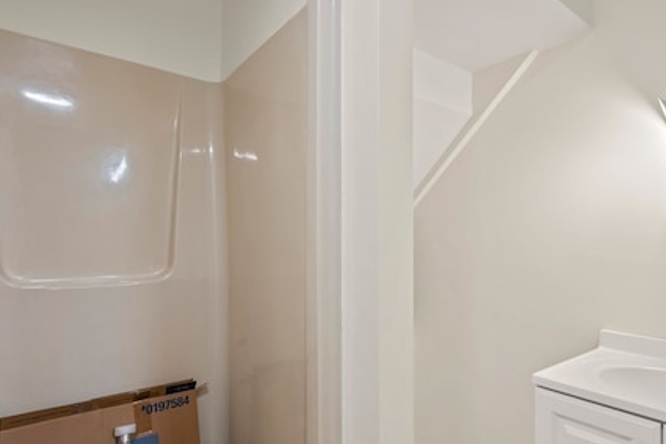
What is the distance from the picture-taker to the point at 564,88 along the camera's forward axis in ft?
5.59

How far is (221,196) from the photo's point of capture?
1.72 metres

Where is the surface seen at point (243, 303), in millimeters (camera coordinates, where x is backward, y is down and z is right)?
(-1504, 294, -302)

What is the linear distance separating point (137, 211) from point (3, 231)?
0.35 meters

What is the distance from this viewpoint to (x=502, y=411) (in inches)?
73.8

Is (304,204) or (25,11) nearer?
(304,204)

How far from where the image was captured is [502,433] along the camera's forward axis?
1.86 metres

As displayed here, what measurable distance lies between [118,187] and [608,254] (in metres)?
1.87

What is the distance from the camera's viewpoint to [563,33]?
5.54 feet

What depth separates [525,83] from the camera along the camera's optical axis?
1851mm

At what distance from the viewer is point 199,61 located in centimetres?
175

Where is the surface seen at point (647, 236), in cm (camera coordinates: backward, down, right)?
(-142, 5, 121)

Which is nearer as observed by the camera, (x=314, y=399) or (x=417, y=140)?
(x=314, y=399)

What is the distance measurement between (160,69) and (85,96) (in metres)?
0.27

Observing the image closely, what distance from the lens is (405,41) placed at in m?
0.98

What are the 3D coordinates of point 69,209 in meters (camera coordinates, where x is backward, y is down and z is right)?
(-1.48, -0.03, -0.83)

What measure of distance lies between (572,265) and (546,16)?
1.03 metres

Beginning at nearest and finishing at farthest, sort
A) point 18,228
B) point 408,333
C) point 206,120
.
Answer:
point 408,333, point 18,228, point 206,120

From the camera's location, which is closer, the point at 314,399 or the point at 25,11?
the point at 314,399

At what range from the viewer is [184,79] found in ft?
5.58

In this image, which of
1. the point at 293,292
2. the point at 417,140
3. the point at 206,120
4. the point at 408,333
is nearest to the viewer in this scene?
the point at 408,333

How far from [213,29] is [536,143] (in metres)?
1.45

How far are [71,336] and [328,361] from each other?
95cm
